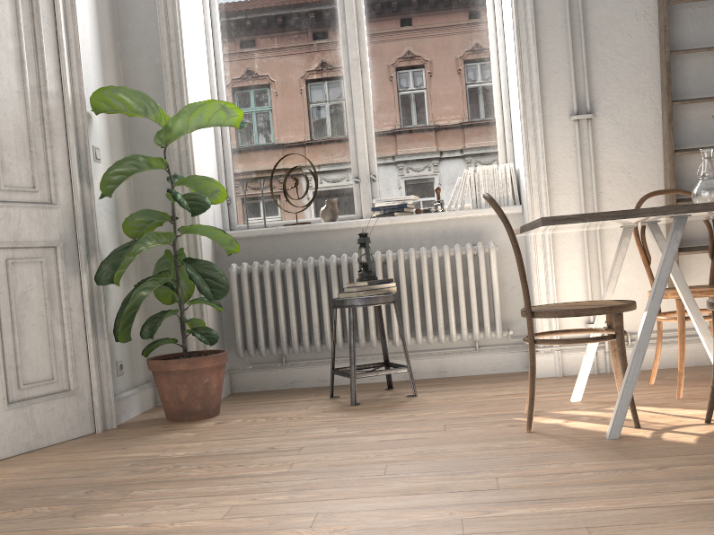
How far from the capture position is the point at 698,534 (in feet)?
5.78

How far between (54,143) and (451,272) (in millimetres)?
2189

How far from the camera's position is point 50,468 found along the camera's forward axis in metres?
3.07

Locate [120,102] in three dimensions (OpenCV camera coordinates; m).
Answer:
(-1.15, -0.80, 3.93)

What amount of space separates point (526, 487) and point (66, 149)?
2642mm

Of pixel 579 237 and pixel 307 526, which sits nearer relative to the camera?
pixel 307 526

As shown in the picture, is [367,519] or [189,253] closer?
[367,519]

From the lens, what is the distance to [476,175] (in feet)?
14.9

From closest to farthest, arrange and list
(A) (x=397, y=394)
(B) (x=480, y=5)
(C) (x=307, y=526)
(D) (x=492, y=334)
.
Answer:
(C) (x=307, y=526) → (A) (x=397, y=394) → (D) (x=492, y=334) → (B) (x=480, y=5)

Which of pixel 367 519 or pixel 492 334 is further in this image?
pixel 492 334

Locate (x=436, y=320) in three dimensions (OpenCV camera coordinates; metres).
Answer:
(0.46, 0.31, 4.56)

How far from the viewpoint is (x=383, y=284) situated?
406 centimetres

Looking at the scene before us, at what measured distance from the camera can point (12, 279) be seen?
11.3 feet

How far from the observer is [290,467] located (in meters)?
2.74

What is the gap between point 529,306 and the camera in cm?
297

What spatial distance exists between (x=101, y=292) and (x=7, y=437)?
31.7 inches

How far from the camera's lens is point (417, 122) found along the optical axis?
4.80 metres

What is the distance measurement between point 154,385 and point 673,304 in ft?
9.34

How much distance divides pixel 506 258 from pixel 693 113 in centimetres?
124

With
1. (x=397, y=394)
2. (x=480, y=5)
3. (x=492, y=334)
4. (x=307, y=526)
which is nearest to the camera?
(x=307, y=526)

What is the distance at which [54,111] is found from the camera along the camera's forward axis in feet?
12.1

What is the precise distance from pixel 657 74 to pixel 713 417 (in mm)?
2028

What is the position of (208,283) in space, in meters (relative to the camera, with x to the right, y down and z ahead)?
(-0.71, 0.08, 3.86)
